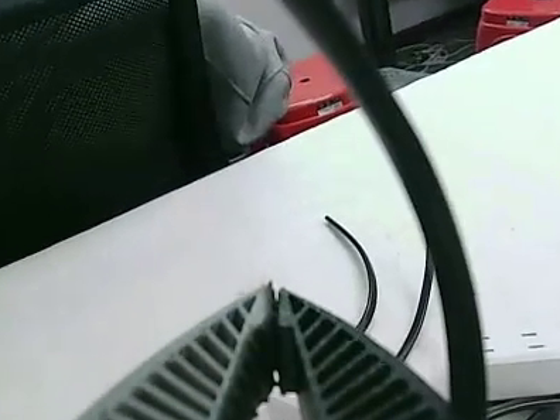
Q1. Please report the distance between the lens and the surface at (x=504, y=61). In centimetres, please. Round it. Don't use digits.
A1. fifty centimetres

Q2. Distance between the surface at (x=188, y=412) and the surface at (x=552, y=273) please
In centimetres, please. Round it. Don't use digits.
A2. twenty-seven centimetres

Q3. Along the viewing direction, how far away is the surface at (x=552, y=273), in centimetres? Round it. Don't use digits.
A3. thirty-two centimetres

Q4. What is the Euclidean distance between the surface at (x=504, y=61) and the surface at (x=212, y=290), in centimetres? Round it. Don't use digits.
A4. thirty-one centimetres

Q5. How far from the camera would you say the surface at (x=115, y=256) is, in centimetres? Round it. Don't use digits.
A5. forty centimetres

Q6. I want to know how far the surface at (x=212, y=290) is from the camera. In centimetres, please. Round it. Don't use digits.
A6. thirty-five centimetres

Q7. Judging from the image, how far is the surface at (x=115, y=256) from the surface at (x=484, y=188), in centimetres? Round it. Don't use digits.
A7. twenty-three centimetres

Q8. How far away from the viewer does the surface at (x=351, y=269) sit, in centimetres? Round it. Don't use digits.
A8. thirty-five centimetres

